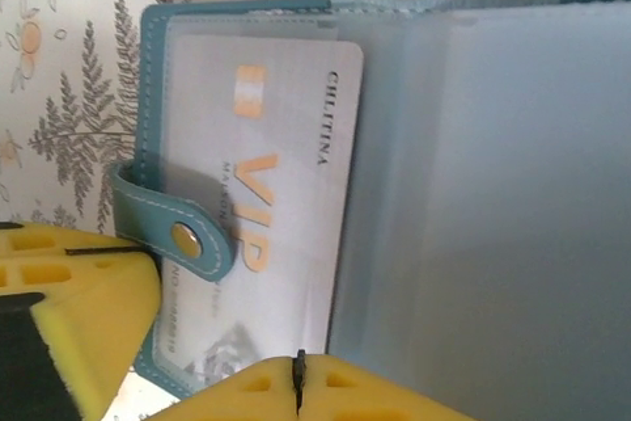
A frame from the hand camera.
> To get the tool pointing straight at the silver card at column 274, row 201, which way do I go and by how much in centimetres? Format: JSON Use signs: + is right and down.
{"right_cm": -0.4, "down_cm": -2.3}
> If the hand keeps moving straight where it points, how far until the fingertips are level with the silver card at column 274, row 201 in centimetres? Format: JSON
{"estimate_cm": 2.7}
